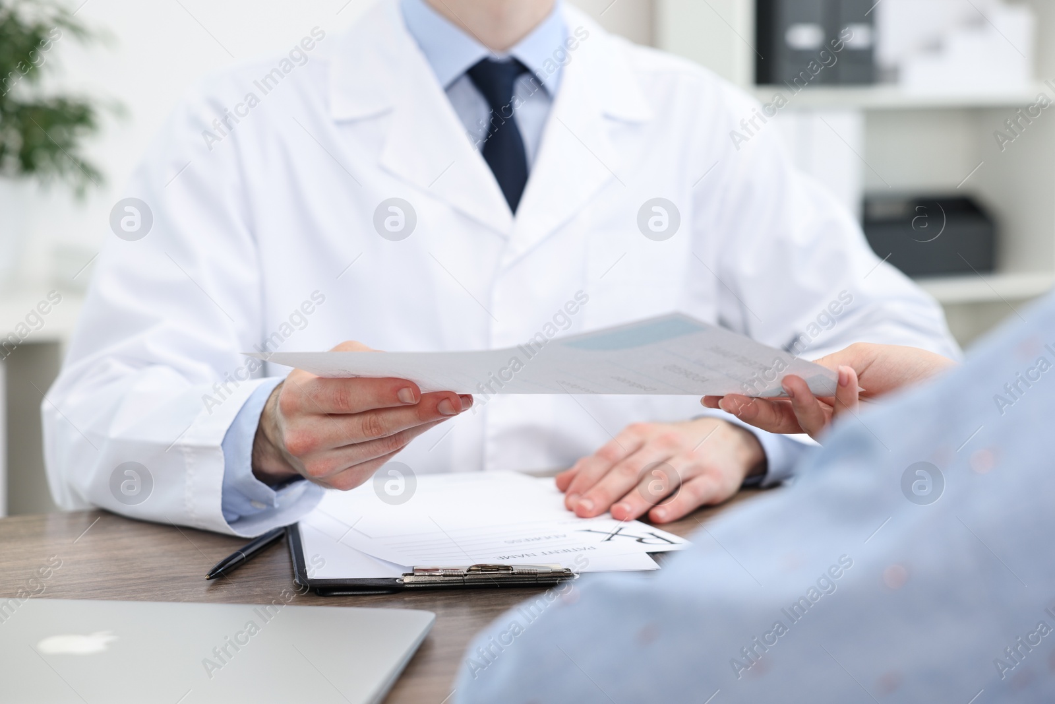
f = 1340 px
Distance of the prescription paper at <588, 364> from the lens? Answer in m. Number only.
0.742
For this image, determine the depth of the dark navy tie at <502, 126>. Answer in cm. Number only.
130.5
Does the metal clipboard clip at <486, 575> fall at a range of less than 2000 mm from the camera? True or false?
true
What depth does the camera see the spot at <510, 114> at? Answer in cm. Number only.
131.8
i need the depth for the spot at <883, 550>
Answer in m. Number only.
0.493
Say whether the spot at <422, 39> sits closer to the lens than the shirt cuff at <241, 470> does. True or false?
false
